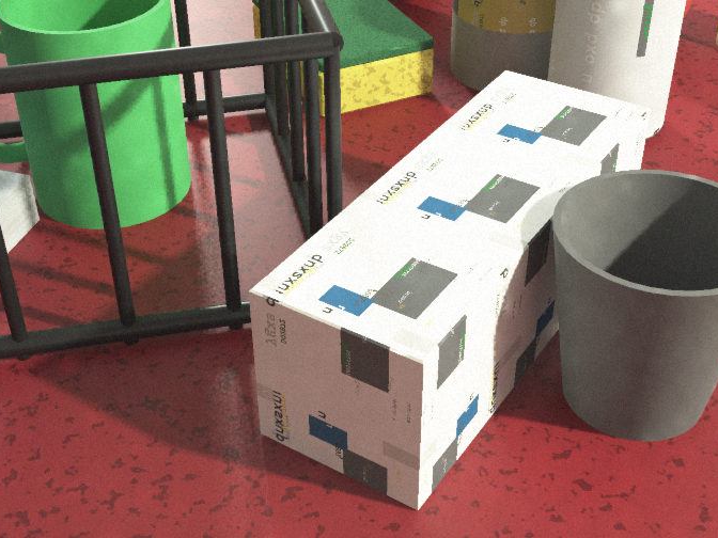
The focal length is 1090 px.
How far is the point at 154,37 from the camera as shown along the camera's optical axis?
1.652ft

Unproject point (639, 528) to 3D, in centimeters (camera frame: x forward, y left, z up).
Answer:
(39.2, -10.0, -9.3)

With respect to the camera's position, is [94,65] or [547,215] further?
[547,215]

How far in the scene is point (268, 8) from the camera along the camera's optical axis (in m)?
0.601

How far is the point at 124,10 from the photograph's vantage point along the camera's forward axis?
55.4cm

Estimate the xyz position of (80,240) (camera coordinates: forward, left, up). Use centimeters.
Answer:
(53.6, 13.8, 1.4)

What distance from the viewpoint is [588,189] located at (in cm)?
42.4

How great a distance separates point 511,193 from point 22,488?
0.220 metres

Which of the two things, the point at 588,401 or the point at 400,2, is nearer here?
the point at 588,401

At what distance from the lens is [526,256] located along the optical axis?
408mm

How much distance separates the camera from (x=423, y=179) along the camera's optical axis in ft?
1.451

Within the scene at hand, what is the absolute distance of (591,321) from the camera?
0.395m

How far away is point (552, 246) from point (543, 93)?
0.099 m

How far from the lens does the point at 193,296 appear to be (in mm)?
500

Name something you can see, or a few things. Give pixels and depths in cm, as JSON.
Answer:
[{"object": "cup", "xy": [645, 333], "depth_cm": 38.4}, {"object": "mug", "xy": [58, 112], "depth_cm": 50.5}, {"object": "box", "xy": [432, 286], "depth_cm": 38.6}]

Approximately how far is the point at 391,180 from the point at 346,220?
1.31 inches

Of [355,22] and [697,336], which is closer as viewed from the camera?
[697,336]

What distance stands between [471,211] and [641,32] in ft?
0.636
